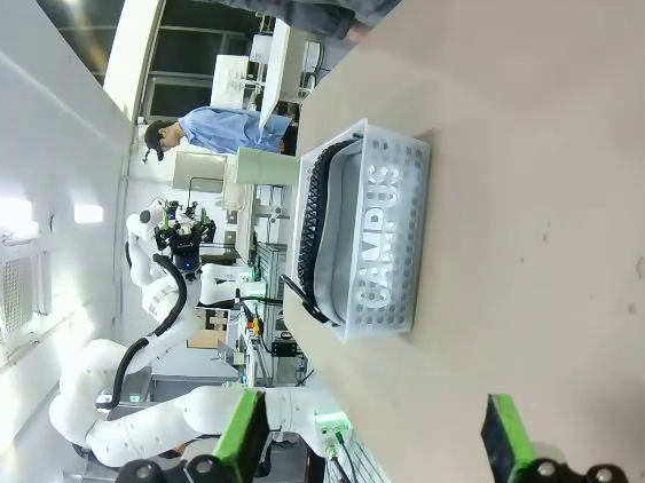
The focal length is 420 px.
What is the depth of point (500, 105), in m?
0.298
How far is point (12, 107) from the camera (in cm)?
213.4
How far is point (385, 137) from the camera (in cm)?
37.2
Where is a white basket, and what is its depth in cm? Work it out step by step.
Position in the image: (393, 180)
Opposite edges: (347, 338), (368, 124)
Apparent span = √((368 - 347)² + (338 - 124)²) = 215 px
Physical span ≈ 19.8 cm
Distance = focal length × physical span / apparent span = 420 × 19.8 / 215 = 38.7 cm
